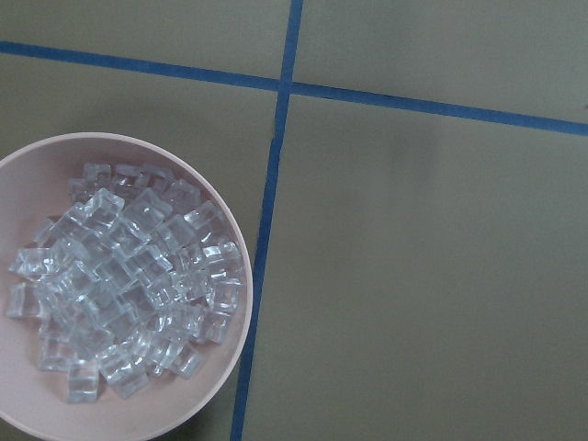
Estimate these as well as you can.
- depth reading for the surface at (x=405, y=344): 0.370 metres
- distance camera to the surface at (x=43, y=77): 0.359 metres
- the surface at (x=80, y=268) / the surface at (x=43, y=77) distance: 0.174 metres
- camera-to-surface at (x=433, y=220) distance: 0.367 metres
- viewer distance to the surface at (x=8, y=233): 0.311 metres
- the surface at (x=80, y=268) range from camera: 0.308 metres
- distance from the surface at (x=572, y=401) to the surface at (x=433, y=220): 0.205 metres
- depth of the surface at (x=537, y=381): 0.372 metres
